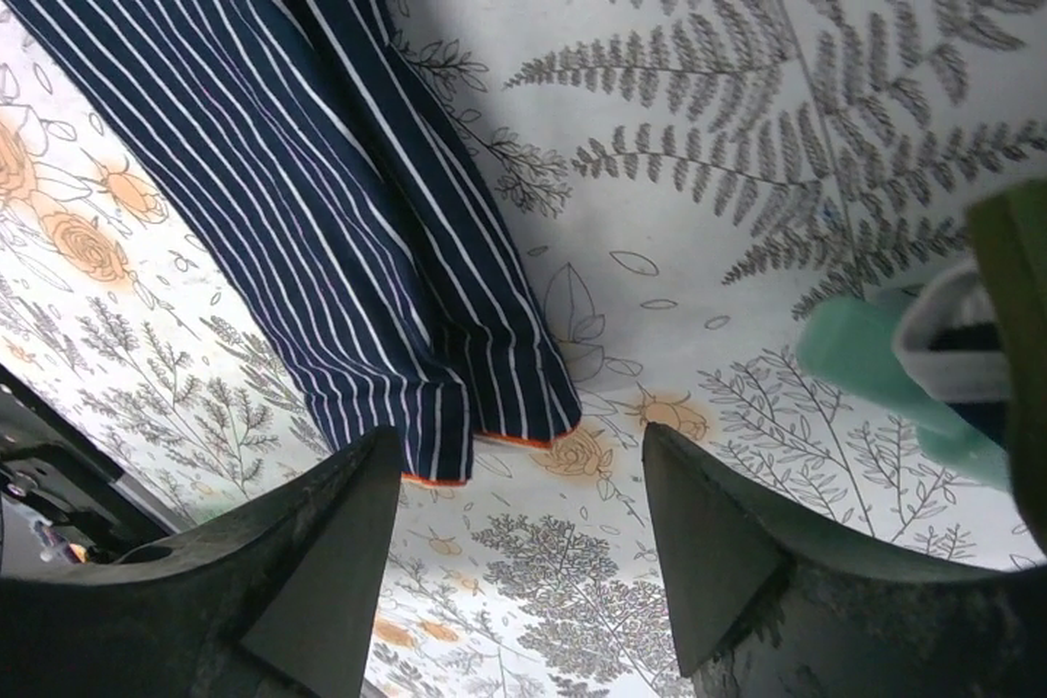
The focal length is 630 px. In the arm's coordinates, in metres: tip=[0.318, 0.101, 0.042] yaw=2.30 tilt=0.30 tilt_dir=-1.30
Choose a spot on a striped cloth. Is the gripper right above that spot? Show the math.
Striped cloth: at (266, 105)
Spot straight below the gripper: (529, 407)
Offset right in the picture ≈ -0.054 m
Offset up in the picture ≈ 0.068 m
Picture right, in the arm's axes = (cos(yaw), sin(yaw)) = (cos(2.30), sin(2.30)) = (-0.666, 0.746)
Picture up, in the arm's axes = (-sin(yaw), cos(yaw)) = (-0.746, -0.666)
Move = offset right · picture right + offset up · picture up = -0.054 · (-0.666, 0.746) + 0.068 · (-0.746, -0.666) = (-0.015, -0.086) m
New position = tip + move = (0.318, 0.101) + (-0.015, -0.086) = (0.303, 0.015) m
Distance to move = √((-0.015)² + (-0.086)²) = 0.087 m
Lined up (within 0.02 m)? 0.087 ≥ 0.02, so no
